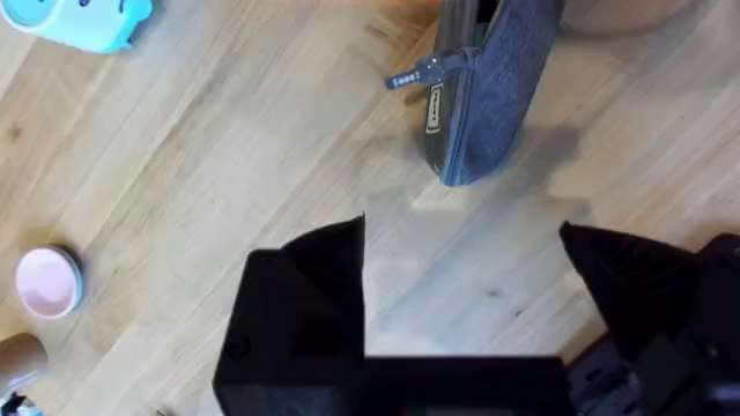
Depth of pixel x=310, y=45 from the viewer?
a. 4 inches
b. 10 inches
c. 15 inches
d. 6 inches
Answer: c
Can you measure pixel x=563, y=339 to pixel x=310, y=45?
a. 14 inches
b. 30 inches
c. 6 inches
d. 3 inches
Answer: a
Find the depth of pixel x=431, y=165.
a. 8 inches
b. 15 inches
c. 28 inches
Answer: b
